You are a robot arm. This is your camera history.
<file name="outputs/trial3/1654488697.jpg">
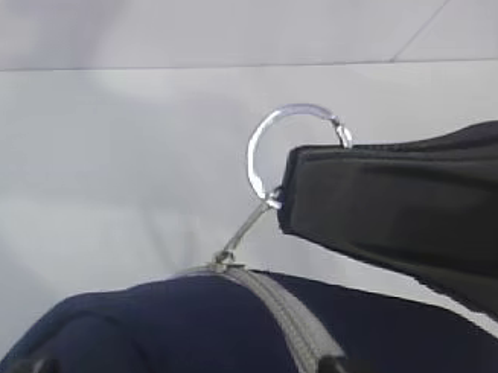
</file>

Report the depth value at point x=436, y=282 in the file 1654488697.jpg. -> Looks like 210 mm.
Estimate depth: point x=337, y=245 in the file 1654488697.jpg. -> Estimated at 207 mm.
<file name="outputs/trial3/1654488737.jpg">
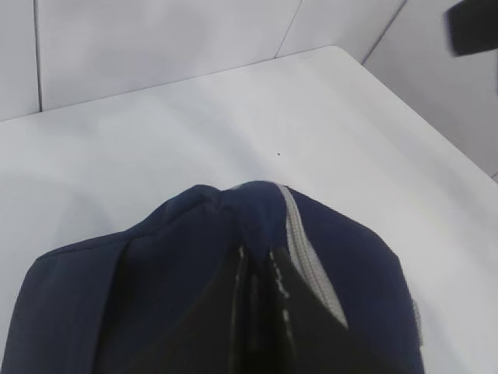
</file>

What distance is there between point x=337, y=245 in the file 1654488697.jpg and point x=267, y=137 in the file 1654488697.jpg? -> Close to 316 mm.
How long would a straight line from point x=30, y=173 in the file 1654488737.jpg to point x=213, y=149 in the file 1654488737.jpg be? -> I'd say 198 mm.
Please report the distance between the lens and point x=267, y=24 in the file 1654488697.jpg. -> The camera is 530 mm from point x=267, y=24 in the file 1654488697.jpg.
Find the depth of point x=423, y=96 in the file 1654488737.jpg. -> Point x=423, y=96 in the file 1654488737.jpg sits about 836 mm away.
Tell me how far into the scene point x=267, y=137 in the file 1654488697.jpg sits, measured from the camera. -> Depth: 519 mm.
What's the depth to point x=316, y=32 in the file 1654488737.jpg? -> Looks like 682 mm.
